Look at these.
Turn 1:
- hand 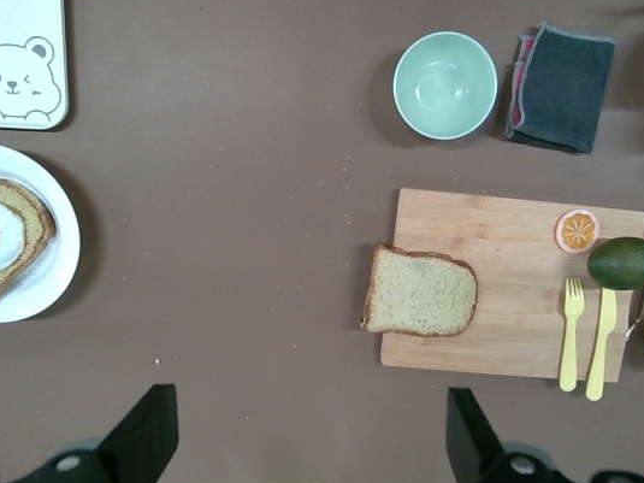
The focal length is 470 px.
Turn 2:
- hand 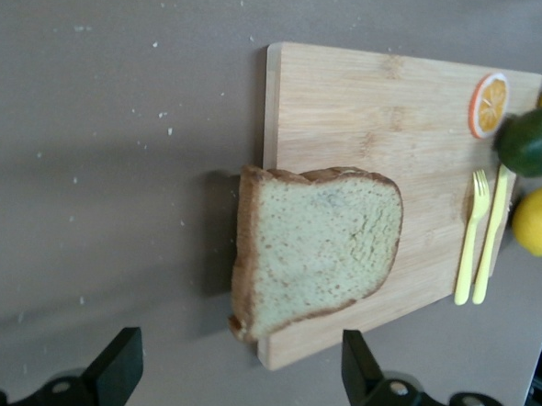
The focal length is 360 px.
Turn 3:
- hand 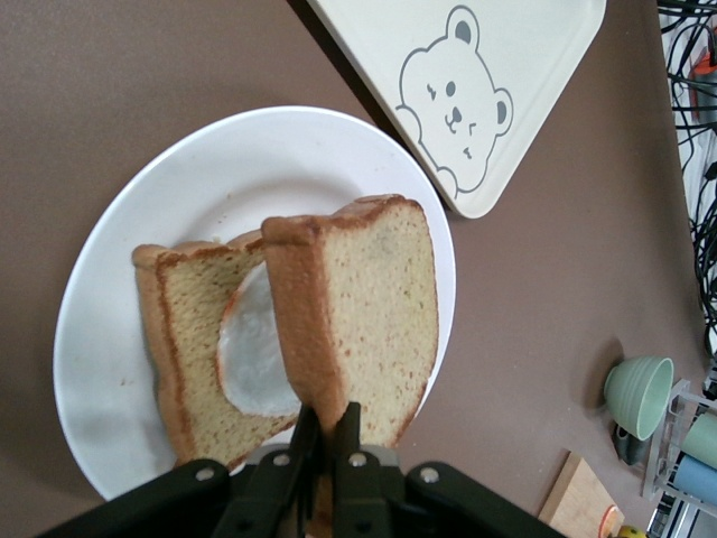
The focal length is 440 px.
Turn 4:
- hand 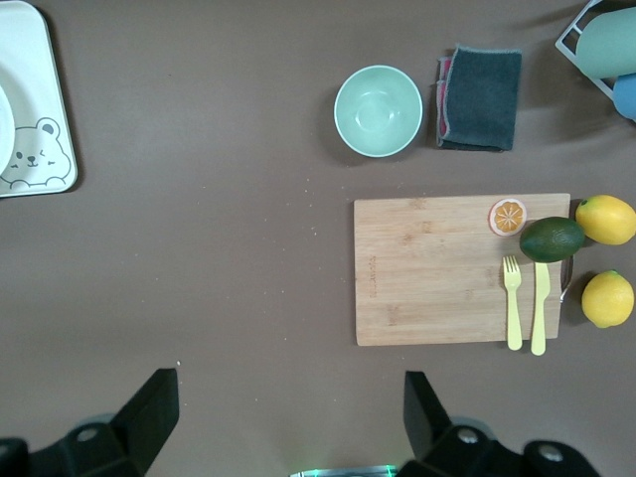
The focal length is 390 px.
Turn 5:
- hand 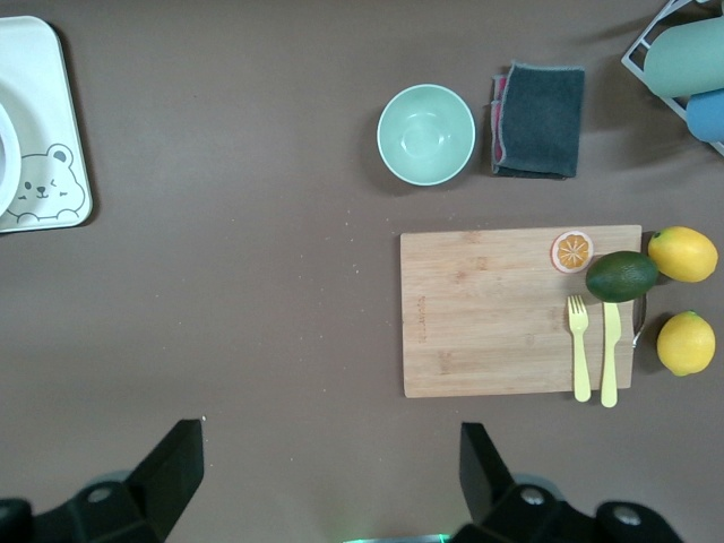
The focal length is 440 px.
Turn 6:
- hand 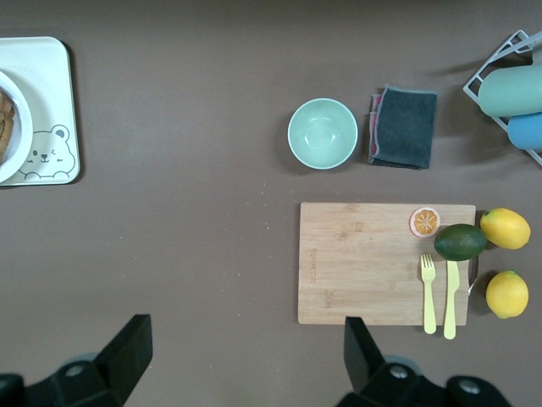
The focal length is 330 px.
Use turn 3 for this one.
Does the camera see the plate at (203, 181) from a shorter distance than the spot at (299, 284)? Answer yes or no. No
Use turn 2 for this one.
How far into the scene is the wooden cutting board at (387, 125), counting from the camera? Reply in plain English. Its depth is about 272 mm.
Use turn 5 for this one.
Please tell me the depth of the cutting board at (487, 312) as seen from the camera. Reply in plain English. Looks like 613 mm.
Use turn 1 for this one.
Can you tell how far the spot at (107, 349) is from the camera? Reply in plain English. Approximately 652 mm.
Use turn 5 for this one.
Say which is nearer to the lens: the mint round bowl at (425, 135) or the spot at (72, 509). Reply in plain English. The spot at (72, 509) is the nearer one.
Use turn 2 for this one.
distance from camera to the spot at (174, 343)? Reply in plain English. I'd say 241 mm.
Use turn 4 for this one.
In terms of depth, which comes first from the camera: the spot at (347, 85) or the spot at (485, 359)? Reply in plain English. It looks like the spot at (347, 85) is nearer.
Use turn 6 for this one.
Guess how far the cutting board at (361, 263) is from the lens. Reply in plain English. About 625 mm from the camera.
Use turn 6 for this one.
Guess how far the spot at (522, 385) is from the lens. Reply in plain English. Approximately 662 mm.
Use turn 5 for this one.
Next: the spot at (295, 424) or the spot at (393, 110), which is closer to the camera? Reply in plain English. The spot at (393, 110), it seems.
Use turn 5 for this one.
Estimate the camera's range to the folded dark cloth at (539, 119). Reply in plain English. I'd estimate 563 mm.
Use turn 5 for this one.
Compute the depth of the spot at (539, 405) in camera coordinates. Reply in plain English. It's about 652 mm away.
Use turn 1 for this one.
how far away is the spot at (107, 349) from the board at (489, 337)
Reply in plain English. Roughly 518 mm in a straight line.
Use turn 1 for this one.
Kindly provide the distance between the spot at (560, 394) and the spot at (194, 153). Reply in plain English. Roughly 597 mm in a straight line.
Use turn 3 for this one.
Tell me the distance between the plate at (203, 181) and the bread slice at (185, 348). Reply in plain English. Estimated: 71 mm.
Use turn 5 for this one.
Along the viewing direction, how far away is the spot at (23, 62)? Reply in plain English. The spot at (23, 62) sits about 566 mm away.
